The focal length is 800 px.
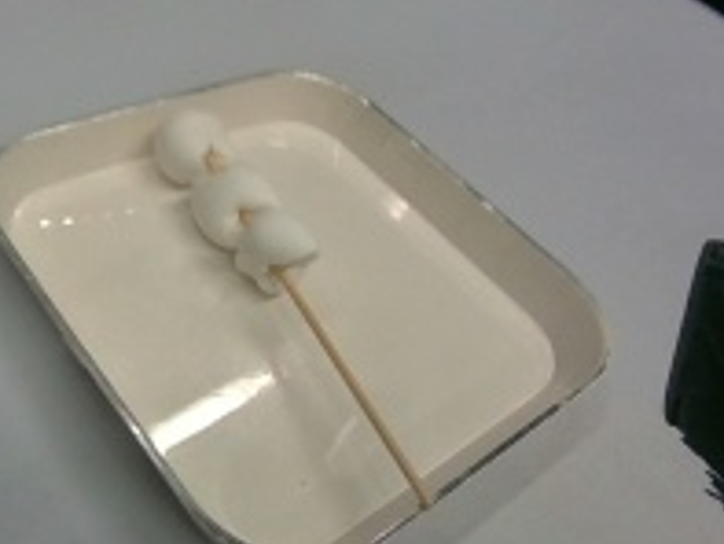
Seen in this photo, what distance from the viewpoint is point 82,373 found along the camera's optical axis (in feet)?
0.659

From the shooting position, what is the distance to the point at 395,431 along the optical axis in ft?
0.733

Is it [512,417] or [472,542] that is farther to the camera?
[512,417]

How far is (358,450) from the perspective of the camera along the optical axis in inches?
8.47

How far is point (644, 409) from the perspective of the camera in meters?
0.265

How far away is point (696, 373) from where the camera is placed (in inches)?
3.58

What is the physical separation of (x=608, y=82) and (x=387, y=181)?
17.0 centimetres

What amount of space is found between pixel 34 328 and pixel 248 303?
0.062 m

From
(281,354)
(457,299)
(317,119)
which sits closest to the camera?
(281,354)

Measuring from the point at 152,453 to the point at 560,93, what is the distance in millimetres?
282

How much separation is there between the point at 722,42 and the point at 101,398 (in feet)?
1.398

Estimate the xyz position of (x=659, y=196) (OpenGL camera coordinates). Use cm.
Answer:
(11.9, 3.1, -35.3)

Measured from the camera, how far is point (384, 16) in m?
0.386

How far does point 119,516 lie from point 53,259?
0.080m

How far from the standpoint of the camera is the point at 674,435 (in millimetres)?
262

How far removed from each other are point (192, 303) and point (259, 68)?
134 mm

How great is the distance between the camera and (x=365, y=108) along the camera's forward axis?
0.295 m

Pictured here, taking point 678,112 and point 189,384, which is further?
point 678,112

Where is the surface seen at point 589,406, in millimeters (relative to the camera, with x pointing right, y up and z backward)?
(66, -40, -258)

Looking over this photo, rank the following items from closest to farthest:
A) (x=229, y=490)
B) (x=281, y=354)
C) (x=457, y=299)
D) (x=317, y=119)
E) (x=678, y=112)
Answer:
(x=229, y=490)
(x=281, y=354)
(x=457, y=299)
(x=317, y=119)
(x=678, y=112)

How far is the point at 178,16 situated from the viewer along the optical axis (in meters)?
0.330

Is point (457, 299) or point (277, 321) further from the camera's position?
point (457, 299)

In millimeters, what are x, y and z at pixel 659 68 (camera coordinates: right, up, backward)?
(149, 105, -438)
